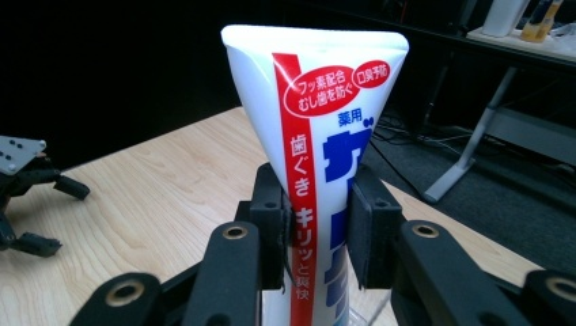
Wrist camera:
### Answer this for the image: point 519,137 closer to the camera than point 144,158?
no

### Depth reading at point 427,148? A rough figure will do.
1771mm

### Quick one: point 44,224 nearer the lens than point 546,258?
yes

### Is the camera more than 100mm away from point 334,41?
no

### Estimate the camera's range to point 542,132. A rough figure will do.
1291mm

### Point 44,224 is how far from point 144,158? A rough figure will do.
165mm

